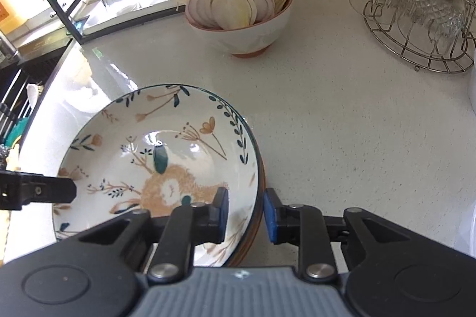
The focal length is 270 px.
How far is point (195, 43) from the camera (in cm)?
33.8
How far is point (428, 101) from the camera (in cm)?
22.7
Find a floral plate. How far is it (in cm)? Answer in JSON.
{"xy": [162, 147], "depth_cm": 22.3}
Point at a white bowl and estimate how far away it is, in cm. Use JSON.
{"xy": [246, 42], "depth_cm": 24.9}
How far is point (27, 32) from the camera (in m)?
0.594
